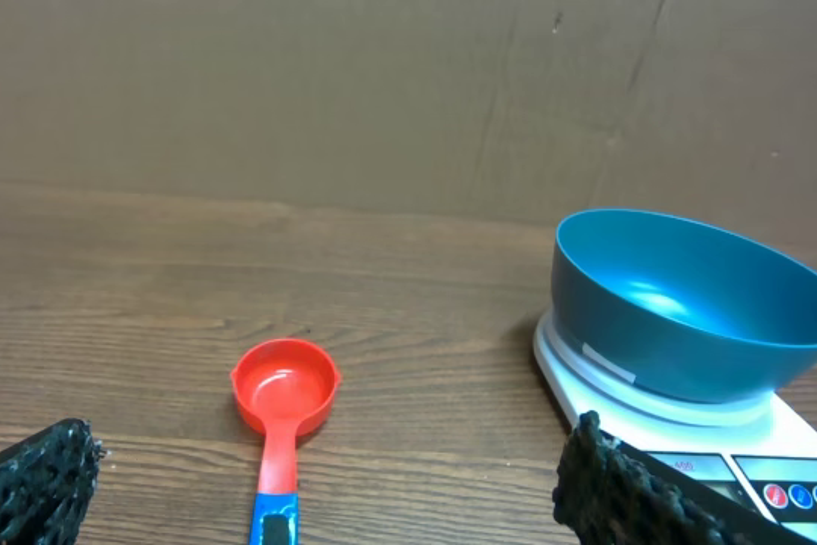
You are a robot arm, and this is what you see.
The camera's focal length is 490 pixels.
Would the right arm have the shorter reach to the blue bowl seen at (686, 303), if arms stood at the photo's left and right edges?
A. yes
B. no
A
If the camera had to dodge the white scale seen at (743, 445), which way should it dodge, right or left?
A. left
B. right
A
